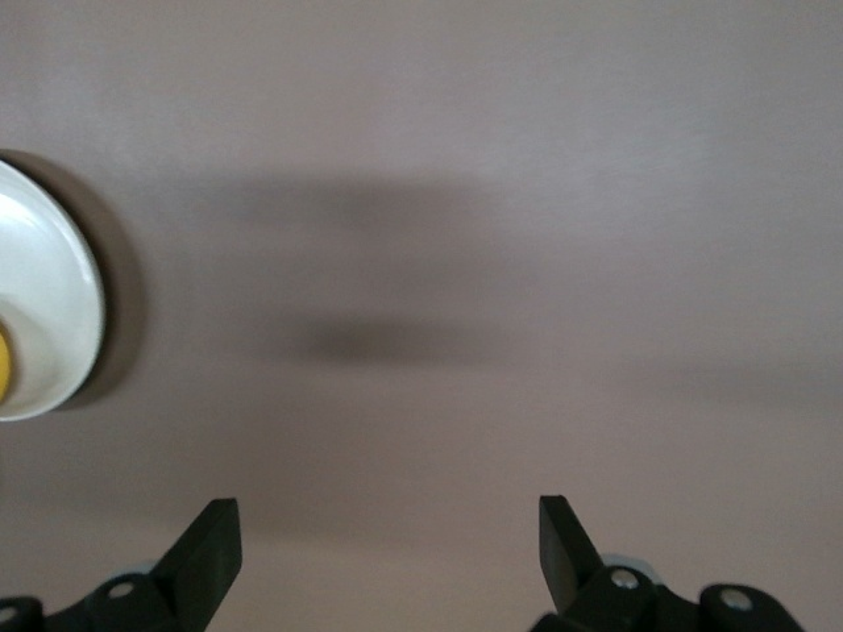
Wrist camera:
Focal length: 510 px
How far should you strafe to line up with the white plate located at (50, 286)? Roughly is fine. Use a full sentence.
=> The side offset from the fingertips to the white plate located at (50, 286) works out to 26 centimeters to the left.
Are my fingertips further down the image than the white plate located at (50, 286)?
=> Yes.
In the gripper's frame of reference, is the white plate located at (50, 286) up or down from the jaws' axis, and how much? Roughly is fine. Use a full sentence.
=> The gripper's vertical error to the white plate located at (50, 286), expressed in its own frame, is 6 centimeters up.
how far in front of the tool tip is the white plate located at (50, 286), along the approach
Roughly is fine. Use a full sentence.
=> In the gripper's forward direction, the gap from the tips to the white plate located at (50, 286) measures 21 centimeters.
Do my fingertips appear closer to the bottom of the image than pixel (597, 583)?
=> No.
